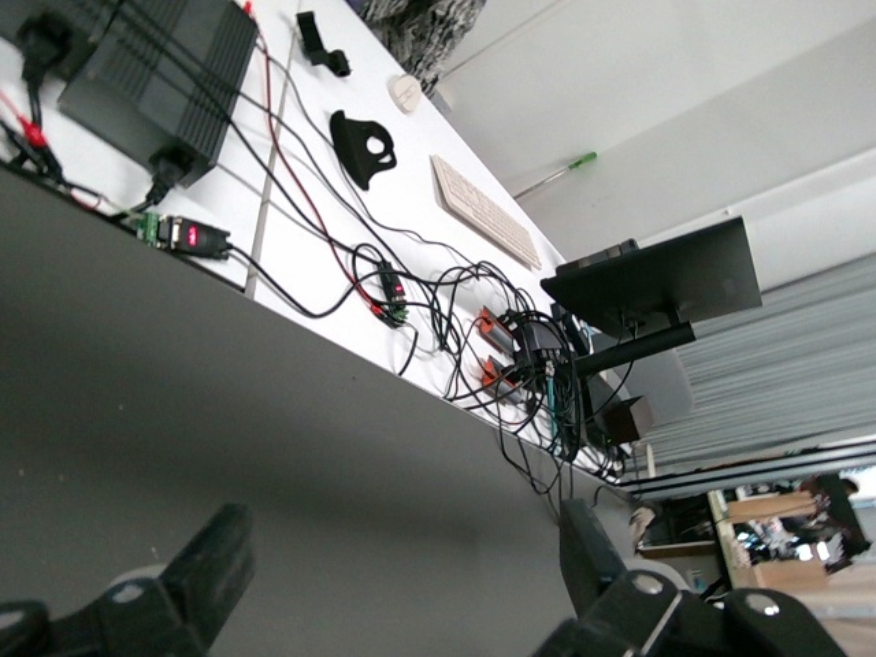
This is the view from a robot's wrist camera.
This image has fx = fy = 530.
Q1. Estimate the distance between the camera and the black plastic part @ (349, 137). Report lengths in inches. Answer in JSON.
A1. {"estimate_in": 31.7}

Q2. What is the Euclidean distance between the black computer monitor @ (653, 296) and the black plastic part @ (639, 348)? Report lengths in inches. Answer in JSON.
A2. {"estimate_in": 4.8}

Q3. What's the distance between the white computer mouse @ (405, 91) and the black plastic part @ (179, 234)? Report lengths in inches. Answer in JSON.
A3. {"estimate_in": 26.0}

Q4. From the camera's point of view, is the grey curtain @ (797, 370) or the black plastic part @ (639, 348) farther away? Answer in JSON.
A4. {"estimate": "grey curtain"}

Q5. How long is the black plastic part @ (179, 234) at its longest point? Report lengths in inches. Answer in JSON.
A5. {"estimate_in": 2.6}

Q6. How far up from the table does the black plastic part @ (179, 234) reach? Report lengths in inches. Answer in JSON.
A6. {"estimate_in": 0.6}

